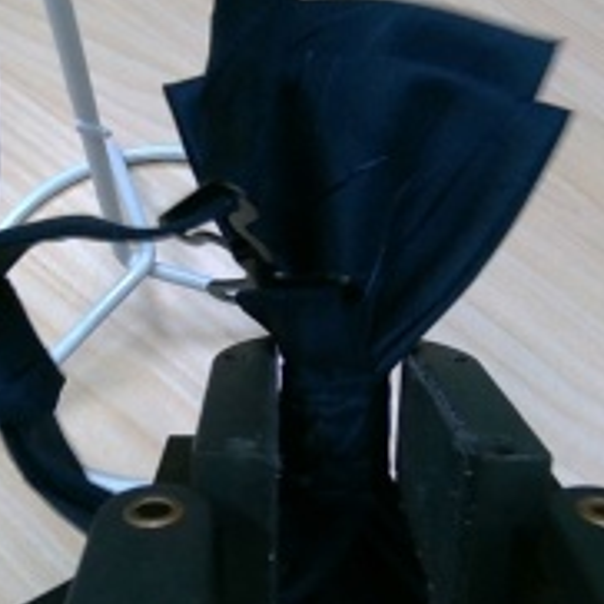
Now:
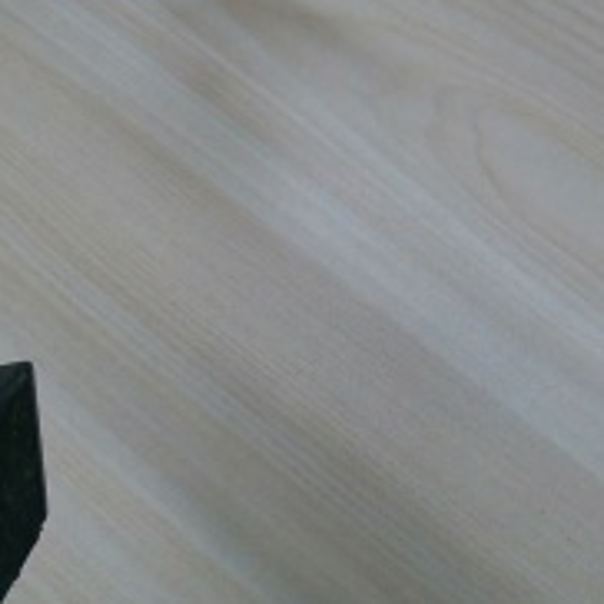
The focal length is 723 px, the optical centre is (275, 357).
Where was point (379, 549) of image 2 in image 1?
out of view
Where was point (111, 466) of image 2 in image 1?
out of view
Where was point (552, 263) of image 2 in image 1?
out of view
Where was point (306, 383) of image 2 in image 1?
out of view
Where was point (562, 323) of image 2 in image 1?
out of view
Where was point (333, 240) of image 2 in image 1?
out of view
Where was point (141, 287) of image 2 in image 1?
out of view
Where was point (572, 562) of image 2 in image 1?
out of view
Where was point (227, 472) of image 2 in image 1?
out of view
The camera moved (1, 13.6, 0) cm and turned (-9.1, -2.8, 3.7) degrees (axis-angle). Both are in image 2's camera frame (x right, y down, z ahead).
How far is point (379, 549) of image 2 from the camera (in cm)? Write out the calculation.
Same point in image 1: out of view, so can't triangulate
Depth ≈ 18.6 cm
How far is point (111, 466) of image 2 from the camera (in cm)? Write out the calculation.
Same point in image 1: out of view, so can't triangulate
Depth ≈ 19.2 cm
